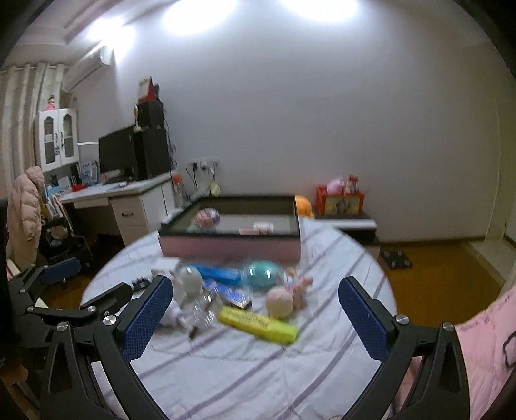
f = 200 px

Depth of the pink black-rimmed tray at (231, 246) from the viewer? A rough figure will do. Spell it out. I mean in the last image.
fourteen inches
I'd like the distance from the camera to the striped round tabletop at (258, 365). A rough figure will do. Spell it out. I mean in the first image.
seven inches
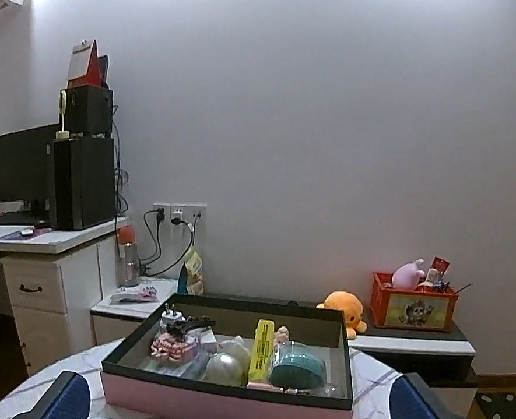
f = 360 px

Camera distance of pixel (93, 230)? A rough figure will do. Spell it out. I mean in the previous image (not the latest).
seventy-six inches
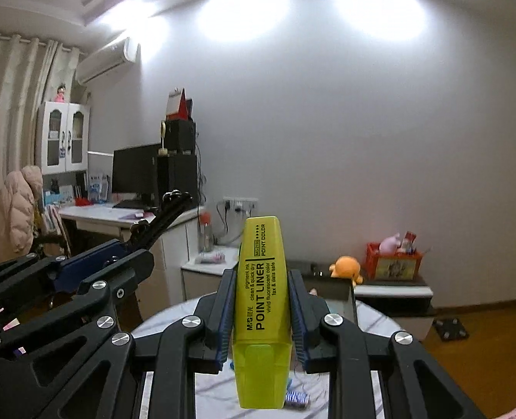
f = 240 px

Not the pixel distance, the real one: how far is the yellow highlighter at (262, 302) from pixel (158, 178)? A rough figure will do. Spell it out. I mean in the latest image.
fifty-four inches
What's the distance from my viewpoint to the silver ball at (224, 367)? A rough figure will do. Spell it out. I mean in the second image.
fifteen inches
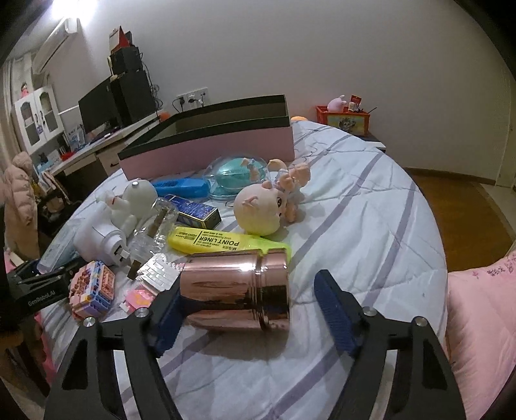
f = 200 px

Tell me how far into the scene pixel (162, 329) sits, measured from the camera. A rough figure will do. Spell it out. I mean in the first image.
eight inches
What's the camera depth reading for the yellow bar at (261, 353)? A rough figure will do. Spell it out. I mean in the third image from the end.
sixteen inches
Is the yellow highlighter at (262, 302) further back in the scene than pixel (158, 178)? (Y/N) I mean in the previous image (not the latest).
N
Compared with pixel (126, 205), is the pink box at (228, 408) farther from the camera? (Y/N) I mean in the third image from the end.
N
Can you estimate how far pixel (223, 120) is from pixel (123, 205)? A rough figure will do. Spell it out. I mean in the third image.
thirty-nine inches
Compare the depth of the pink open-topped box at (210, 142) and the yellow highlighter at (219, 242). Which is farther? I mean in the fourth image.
the pink open-topped box
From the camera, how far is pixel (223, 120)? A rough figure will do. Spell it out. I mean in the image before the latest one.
fifty-nine inches
